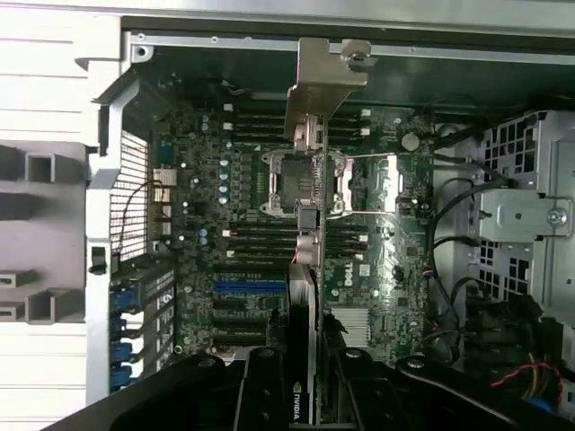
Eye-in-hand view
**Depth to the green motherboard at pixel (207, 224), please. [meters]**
0.393 meters, roughly.

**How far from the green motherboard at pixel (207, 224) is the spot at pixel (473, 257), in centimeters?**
31.3 centimeters or so.

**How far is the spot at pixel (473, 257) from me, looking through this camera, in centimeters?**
Depth: 41.5 centimeters.

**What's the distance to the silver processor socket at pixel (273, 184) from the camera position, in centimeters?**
Approximately 39.1 centimeters.

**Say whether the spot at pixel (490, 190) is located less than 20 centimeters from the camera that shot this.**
no

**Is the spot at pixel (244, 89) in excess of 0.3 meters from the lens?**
yes

